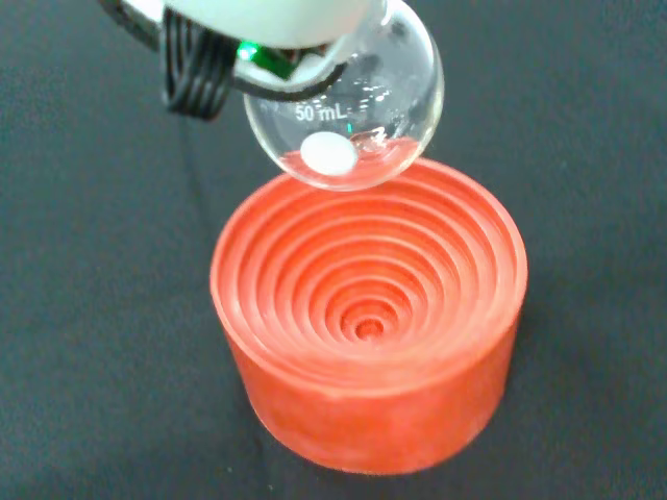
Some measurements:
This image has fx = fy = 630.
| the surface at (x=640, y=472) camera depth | 19.4 centimetres |
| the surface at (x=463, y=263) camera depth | 20.5 centimetres |
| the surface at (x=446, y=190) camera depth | 21.3 centimetres |
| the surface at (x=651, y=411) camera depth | 20.7 centimetres |
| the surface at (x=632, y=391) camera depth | 21.2 centimetres |
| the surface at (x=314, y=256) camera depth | 21.7 centimetres |
